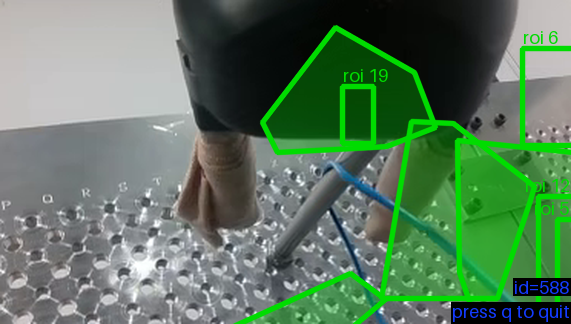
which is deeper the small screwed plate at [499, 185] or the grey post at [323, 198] The small screwed plate.
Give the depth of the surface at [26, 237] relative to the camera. 24.9 centimetres.
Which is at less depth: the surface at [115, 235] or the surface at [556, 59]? The surface at [115, 235].
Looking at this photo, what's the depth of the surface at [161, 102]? 115.1 centimetres.
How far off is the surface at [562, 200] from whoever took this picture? 39.4 centimetres.
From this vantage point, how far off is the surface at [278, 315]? 26.7 centimetres.
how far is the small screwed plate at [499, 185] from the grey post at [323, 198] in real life 21.7 centimetres.
